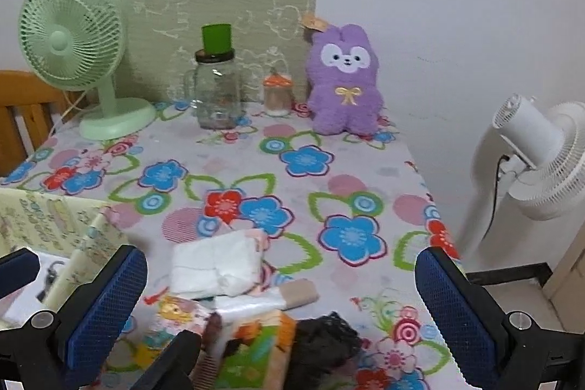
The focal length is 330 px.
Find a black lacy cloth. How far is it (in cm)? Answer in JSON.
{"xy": [316, 353], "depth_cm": 21.7}
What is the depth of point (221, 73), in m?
0.552
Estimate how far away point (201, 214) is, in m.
0.403
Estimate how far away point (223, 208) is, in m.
0.413
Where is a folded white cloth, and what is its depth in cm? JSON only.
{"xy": [218, 264], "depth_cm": 29.3}
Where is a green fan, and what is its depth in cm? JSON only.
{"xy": [77, 50], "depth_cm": 44.5}
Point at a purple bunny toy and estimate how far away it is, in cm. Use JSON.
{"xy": [345, 82], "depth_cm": 56.3}
